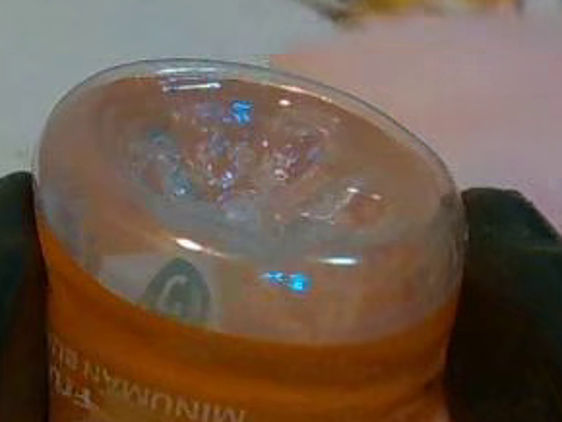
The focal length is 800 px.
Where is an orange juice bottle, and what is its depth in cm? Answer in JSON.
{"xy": [233, 324], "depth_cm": 6.9}
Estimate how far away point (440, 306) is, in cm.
7.7
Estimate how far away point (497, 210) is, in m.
0.083
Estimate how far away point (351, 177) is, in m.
0.093
